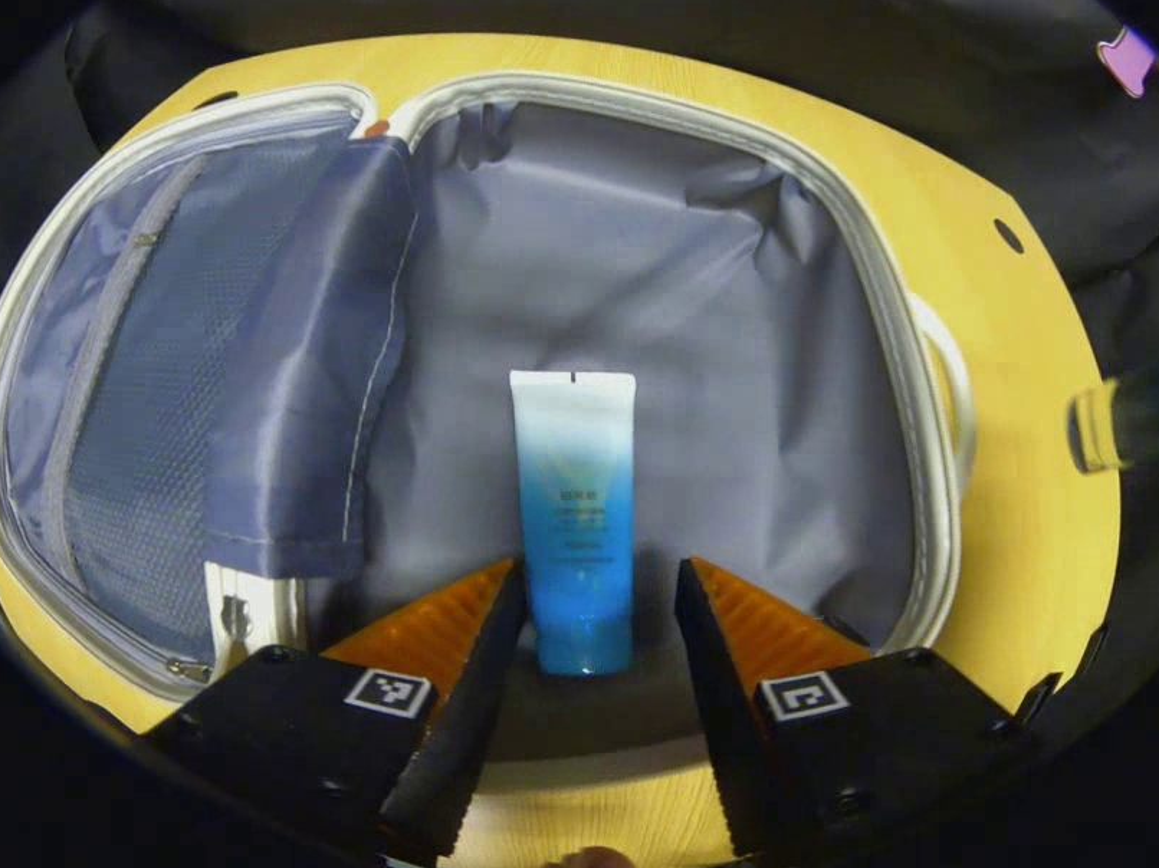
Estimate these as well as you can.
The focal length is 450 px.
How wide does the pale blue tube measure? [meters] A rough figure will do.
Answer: 0.03 m
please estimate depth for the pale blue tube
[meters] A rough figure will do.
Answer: 0.13 m
